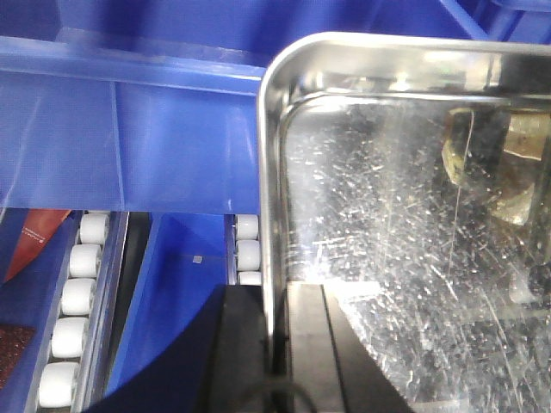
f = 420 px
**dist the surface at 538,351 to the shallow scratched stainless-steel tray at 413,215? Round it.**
7 cm

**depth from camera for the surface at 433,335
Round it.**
15 cm

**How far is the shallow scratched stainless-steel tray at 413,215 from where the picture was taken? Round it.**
16 cm

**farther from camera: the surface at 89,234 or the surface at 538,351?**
The surface at 89,234

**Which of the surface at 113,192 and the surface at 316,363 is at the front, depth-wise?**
The surface at 316,363

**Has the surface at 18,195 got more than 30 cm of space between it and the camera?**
Yep

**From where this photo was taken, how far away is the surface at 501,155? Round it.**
18 cm

